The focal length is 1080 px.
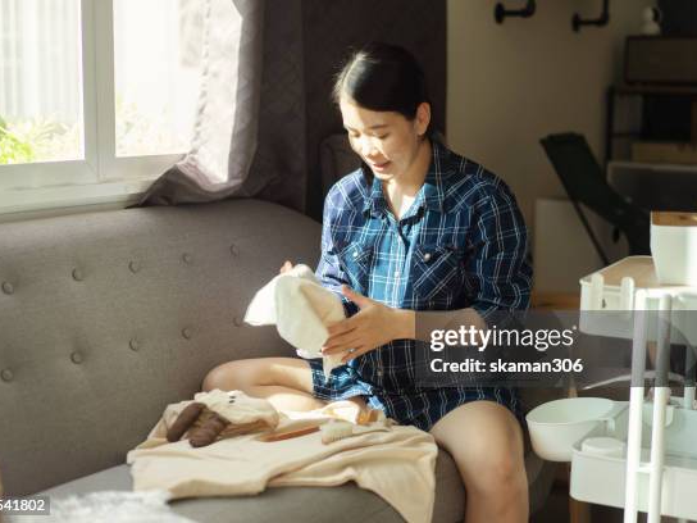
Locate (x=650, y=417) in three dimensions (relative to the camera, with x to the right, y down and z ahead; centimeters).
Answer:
(52, 27, 186)

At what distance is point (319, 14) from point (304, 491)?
1378 mm

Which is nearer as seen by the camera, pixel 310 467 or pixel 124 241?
pixel 310 467

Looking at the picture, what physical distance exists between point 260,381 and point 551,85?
2634 mm

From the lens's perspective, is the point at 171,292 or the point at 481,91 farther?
the point at 481,91

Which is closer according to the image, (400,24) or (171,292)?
(171,292)

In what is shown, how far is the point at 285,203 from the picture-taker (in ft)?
9.11

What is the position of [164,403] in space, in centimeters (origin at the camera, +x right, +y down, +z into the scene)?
(-37, 29, 219)

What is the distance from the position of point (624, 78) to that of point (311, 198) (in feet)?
8.31

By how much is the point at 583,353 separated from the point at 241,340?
100 cm

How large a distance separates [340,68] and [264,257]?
0.62m

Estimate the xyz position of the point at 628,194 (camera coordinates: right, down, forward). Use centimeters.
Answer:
(126, -30, 486)

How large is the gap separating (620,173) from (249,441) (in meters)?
3.30

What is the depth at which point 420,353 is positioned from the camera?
217 centimetres

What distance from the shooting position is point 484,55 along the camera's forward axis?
3838 millimetres

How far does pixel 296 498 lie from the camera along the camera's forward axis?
1.79 meters

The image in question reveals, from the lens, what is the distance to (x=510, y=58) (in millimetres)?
4061

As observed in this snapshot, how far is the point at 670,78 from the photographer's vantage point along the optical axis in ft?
15.5

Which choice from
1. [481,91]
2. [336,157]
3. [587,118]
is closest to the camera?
[336,157]

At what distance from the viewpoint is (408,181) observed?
221 cm

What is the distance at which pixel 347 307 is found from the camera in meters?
2.18

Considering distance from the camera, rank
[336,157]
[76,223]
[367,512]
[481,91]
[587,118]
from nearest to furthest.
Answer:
1. [367,512]
2. [76,223]
3. [336,157]
4. [481,91]
5. [587,118]

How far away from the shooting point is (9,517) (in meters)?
1.67
